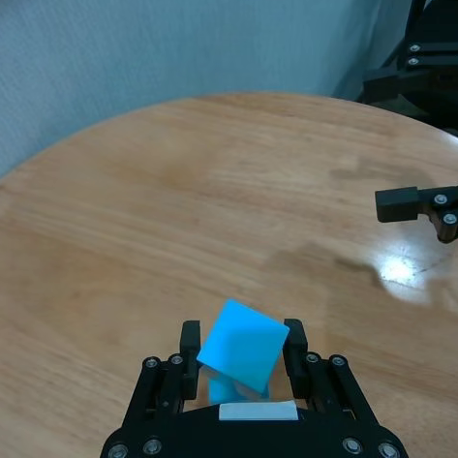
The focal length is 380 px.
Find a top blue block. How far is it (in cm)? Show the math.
Pixel: (243, 346)
Endpoints: (213, 328), (276, 361)
Size in pixels = √((276 − 213)² + (361 − 328)²) = 71 px
Real size ≈ 2.7 cm
Distance from the camera = focal length × real size ÷ size in pixels = 380 × 2.7 ÷ 71 = 14.5 cm
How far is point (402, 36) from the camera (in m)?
1.151
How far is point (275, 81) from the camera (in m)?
0.761
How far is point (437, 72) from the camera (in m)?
0.198
